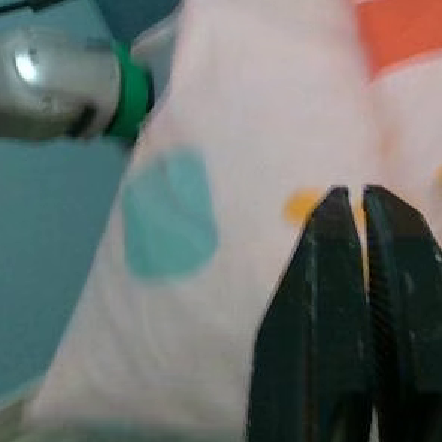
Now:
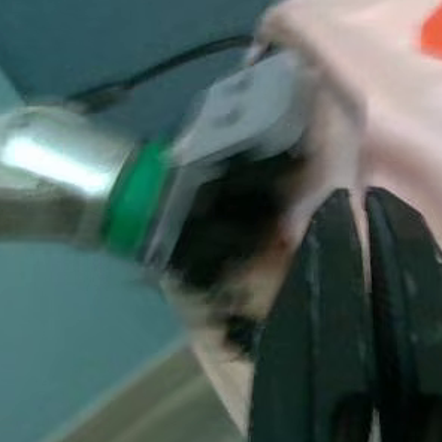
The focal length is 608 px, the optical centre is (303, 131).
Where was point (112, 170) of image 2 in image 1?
moved
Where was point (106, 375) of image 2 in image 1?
hidden
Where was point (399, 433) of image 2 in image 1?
on the gripper
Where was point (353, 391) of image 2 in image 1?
on the gripper
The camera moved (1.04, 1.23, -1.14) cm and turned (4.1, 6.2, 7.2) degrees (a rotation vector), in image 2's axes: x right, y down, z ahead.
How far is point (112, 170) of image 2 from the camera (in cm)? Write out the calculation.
Same point in image 1: it moved, so can't triangulate
Estimated depth: about 24.3 cm
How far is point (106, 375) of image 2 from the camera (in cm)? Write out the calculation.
Same point in image 1: hidden, so can't triangulate
Estimated depth: about 82.0 cm
